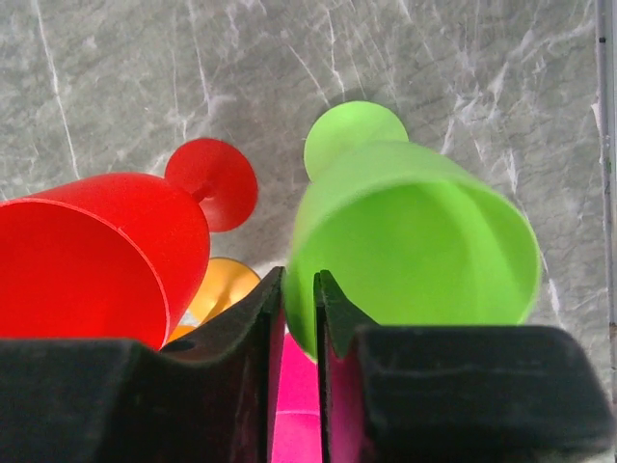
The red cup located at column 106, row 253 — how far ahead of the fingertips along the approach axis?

around 0.034 metres

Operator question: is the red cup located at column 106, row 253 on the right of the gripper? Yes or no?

no

